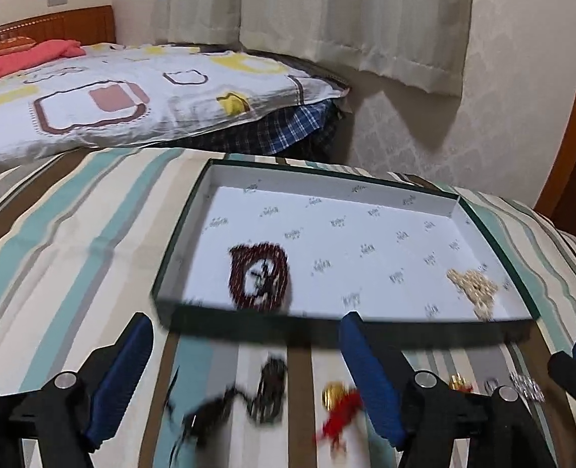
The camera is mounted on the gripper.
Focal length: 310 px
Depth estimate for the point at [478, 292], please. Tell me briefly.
Maybe 10.2 inches.

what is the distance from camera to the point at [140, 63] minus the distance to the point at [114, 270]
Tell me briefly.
By about 24.1 inches.

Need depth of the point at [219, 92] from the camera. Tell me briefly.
Estimated at 27.8 inches.

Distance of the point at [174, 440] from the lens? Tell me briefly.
Looks like 5.3 inches.

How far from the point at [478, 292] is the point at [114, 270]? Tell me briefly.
My estimate is 13.1 inches.

